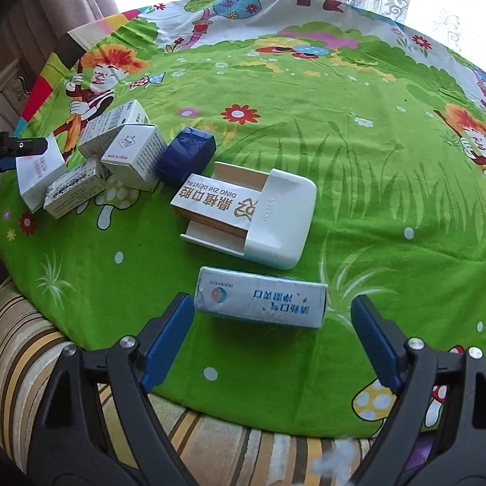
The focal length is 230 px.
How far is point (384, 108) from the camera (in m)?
0.219
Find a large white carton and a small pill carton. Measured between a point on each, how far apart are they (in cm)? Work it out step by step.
Large white carton: pixel (102, 130), depth ~ 15.5 cm
Small pill carton: pixel (243, 296), depth ~ 11.5 cm
Gap across the image ~ 19.3 cm
Depth gap = 15.5 - 11.5 = 4.0 cm
Distance = sqrt(gap across the image**2 + depth gap**2) = sqrt(19.3**2 + 4.0**2) = 19.7 cm
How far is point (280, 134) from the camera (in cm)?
19.6
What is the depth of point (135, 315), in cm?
13.9
